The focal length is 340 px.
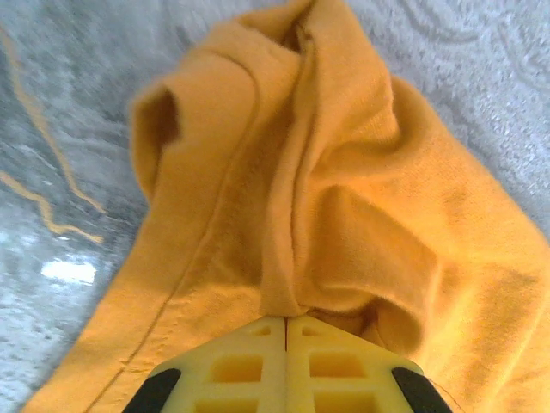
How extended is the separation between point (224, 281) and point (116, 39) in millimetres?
66

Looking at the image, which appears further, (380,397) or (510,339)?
(510,339)

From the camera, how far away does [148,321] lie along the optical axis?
98 mm

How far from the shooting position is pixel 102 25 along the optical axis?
2.88 inches

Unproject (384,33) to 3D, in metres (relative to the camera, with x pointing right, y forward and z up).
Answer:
(0.028, 0.090, 0.047)

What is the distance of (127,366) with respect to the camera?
0.101m

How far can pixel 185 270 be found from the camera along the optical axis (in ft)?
0.308

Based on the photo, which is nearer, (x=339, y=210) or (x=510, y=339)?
(x=339, y=210)

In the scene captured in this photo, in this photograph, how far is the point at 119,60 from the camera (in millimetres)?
76

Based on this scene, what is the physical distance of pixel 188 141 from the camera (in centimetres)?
8.0

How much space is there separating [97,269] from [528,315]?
145 mm

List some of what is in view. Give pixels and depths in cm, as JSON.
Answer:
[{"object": "t-shirt", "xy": [344, 198], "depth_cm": 9.1}]

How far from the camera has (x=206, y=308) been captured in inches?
3.88

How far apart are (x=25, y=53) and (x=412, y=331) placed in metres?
0.117

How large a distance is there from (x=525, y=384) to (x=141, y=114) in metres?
0.169

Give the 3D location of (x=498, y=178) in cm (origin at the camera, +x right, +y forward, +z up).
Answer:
(7.9, 12.0, 1.0)

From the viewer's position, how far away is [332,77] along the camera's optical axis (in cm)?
8.0

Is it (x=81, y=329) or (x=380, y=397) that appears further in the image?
(x=81, y=329)
